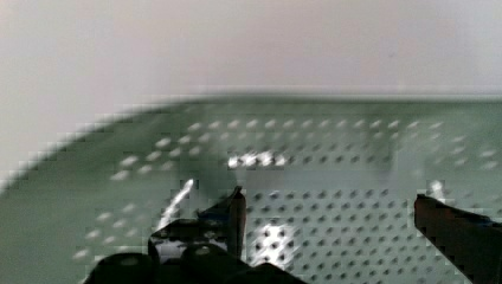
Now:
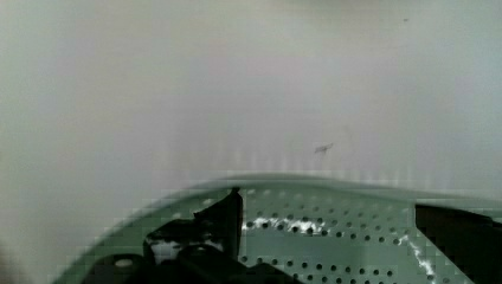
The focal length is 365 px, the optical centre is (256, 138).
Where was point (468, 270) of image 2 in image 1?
on the gripper
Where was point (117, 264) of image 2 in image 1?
on the gripper
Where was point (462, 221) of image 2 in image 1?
on the gripper
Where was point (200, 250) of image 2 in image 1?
on the gripper
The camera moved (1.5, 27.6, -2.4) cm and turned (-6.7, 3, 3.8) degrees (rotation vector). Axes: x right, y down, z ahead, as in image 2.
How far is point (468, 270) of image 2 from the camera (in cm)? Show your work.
In image 1: it moves with the camera, so can't triangulate
Depth ≈ 13.1 cm
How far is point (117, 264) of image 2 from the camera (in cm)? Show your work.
In image 1: it moves with the camera, so can't triangulate
Depth ≈ 9.7 cm
